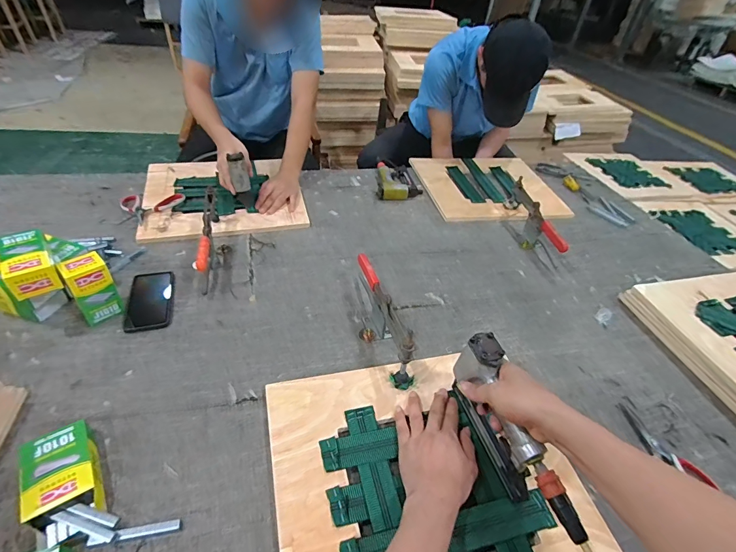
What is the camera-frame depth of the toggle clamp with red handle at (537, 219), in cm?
102.9
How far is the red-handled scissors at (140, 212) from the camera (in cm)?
98.3
